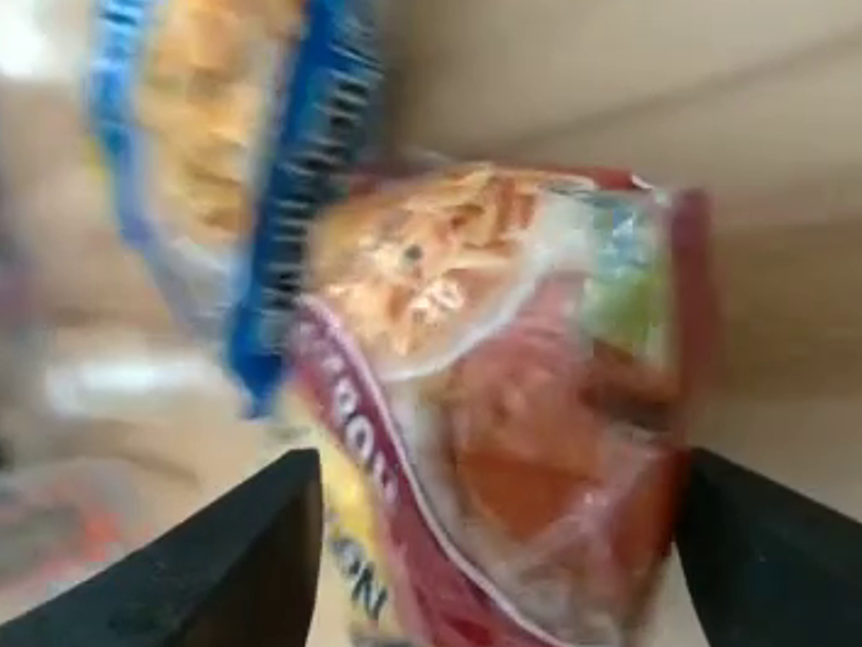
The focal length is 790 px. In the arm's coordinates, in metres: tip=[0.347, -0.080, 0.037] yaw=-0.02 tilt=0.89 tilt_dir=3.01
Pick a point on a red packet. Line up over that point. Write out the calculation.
Red packet: pixel (499, 448)
Spot straight below the gripper: (507, 476)
Error right in the image ≈ 0.003 m
Error up in the image ≈ 0.006 m
Image right, in the arm's axes = (cos(yaw), sin(yaw)) = (cos(-0.02), sin(-0.02)) = (1.000, -0.020)
Image up, in the arm's axes = (-sin(yaw), cos(yaw)) = (0.020, 1.000)
Move = error right × image right + error up × image up = 0.003 × (1.000, -0.020) + 0.006 × (0.020, 1.000) = (0.003, 0.006) m
Goal = tip + move = (0.347, -0.080) + (0.003, 0.006) = (0.350, -0.074) m
Distance to move = √(0.003² + 0.006²) = 0.007 m
Already lined up (within 0.02 m)? 0.007 < 0.02, so yes
